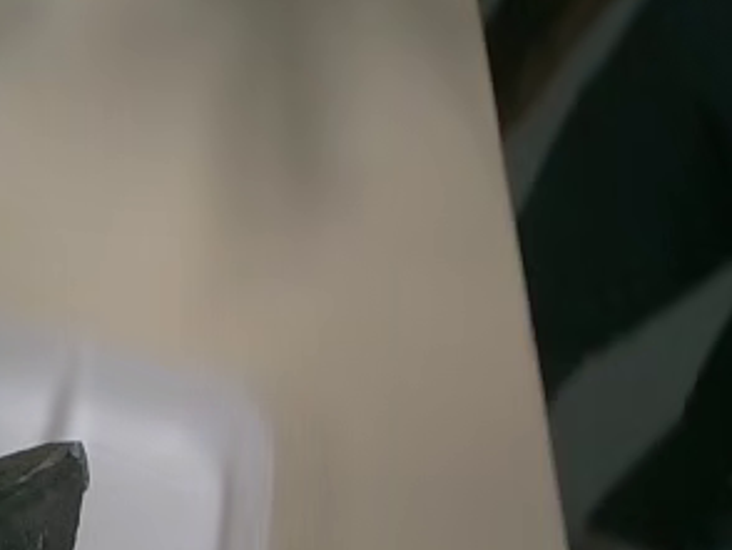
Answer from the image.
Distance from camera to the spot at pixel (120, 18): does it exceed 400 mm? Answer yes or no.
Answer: no
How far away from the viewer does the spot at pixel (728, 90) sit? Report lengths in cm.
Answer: The spot at pixel (728, 90) sits about 68.1 cm away.
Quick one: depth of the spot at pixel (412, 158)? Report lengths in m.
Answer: 0.307 m from the camera.
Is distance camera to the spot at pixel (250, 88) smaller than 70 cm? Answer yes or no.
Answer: yes
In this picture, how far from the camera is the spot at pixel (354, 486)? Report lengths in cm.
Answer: Close to 20.9 cm.
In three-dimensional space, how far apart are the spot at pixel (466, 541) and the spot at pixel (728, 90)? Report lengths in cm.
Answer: About 55.1 cm.
